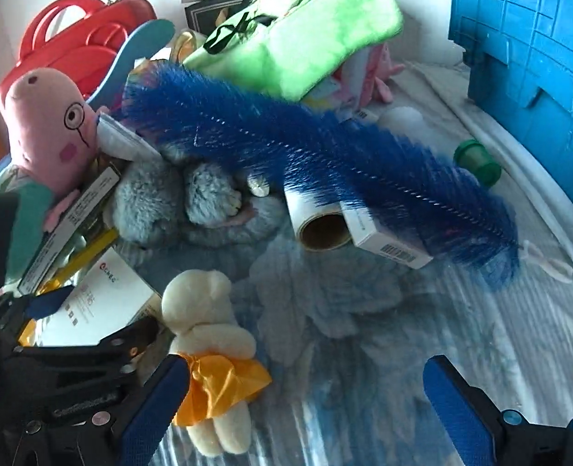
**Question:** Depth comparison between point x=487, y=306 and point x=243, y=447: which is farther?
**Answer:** Point x=487, y=306 is further.

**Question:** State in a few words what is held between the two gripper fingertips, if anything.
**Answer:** Nothing, the gripper is open

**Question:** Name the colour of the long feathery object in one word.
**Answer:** Blue

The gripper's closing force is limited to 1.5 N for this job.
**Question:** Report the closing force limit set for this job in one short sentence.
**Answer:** The closing force limit is 1.5 N.

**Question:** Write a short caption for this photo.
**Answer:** Cluttered table of toys and household items

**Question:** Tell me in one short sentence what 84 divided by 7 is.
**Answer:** 84 divided by 7 is 12.

